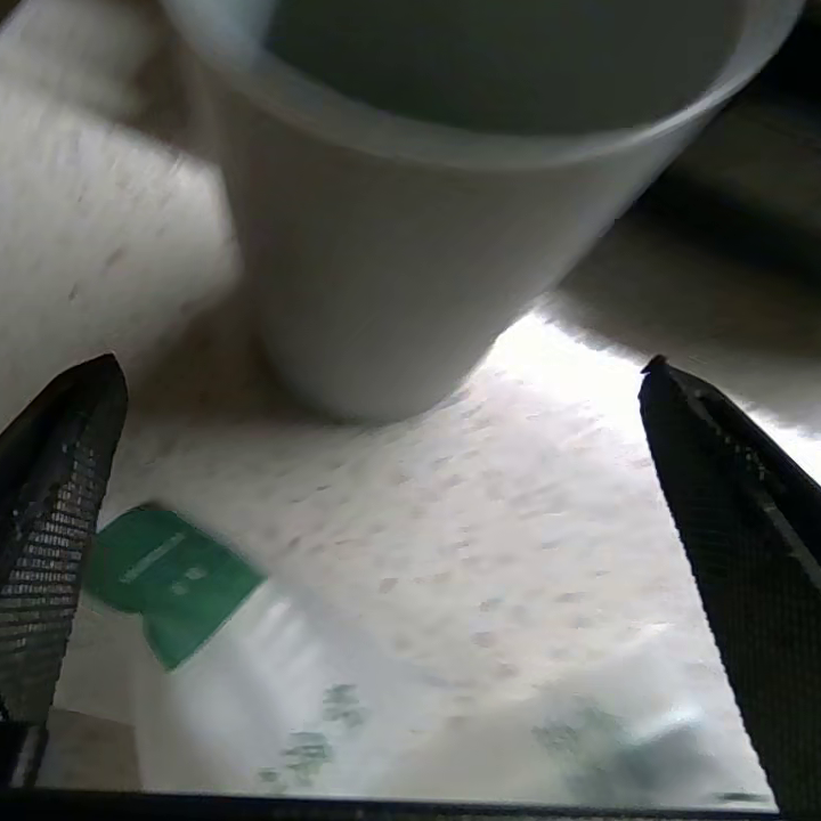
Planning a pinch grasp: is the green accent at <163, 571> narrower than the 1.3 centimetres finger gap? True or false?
false
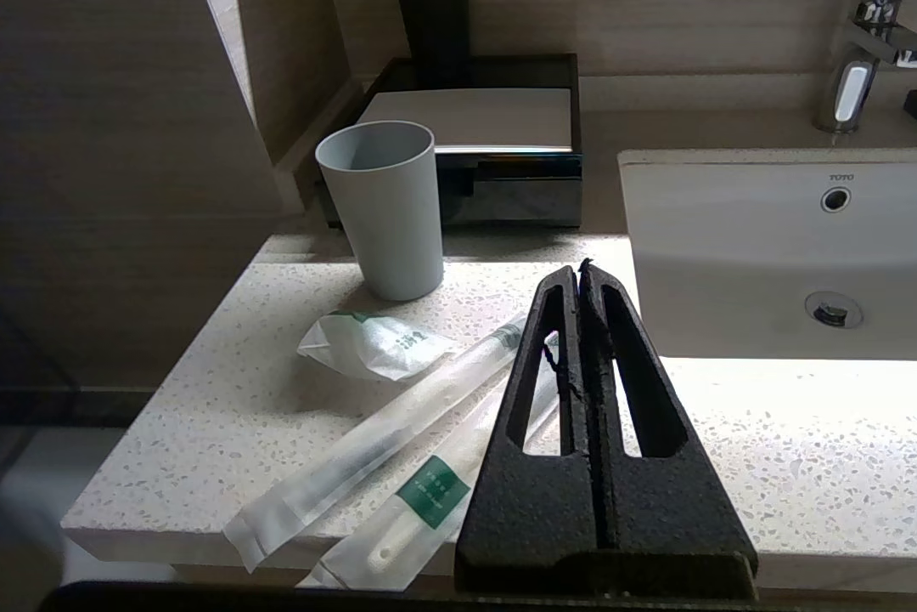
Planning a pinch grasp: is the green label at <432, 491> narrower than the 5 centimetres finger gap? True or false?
true
